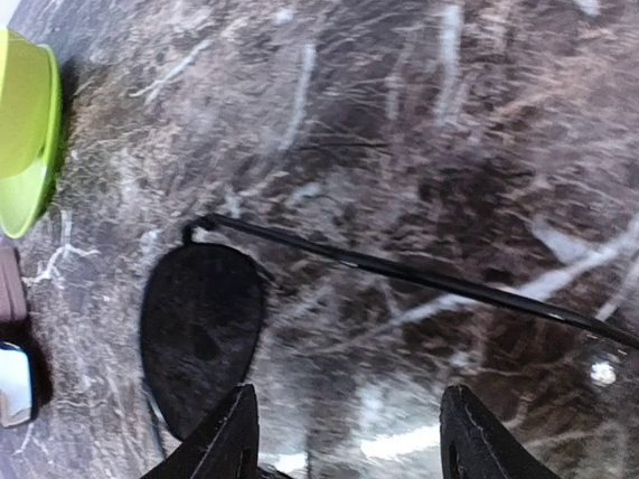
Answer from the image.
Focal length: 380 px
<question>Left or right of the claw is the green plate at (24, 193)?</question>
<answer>left</answer>
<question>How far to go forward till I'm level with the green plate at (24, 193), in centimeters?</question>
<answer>about 15.1 cm</answer>
